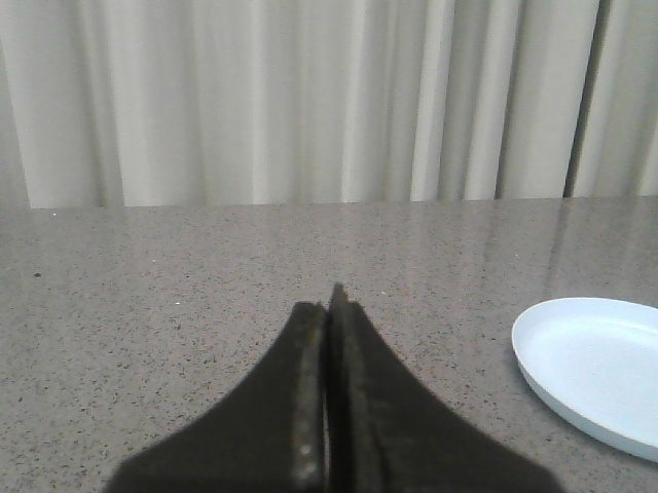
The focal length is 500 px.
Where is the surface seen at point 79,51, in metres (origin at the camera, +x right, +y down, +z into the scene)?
(-0.326, -0.224, 0.663)

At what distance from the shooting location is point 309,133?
0.736 m

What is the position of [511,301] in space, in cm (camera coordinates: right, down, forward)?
(17.7, 7.6, 49.3)

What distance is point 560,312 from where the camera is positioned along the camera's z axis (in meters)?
0.449

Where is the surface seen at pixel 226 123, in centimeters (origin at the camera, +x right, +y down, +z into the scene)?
(-14.6, -14.2, 71.5)

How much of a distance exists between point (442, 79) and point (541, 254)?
0.930ft

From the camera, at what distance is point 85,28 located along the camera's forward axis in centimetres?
65.6

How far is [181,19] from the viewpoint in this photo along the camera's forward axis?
0.660m

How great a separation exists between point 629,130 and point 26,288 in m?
0.846

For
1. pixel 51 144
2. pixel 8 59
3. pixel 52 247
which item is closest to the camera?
pixel 52 247

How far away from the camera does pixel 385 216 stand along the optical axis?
71.4 centimetres

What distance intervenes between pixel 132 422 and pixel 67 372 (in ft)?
0.277

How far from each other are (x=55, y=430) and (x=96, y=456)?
4.1cm

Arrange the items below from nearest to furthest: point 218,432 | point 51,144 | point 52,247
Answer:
point 218,432, point 52,247, point 51,144

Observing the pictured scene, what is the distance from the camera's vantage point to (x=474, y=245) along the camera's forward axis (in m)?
0.617

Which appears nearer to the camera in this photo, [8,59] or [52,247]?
[52,247]

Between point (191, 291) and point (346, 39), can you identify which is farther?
point (346, 39)

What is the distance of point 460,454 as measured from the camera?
6.3 cm

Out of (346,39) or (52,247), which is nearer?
(52,247)

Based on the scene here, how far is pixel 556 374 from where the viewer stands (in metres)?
0.384

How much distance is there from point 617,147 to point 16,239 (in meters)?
0.862

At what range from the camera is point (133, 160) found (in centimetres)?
70.3

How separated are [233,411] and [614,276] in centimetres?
57.3
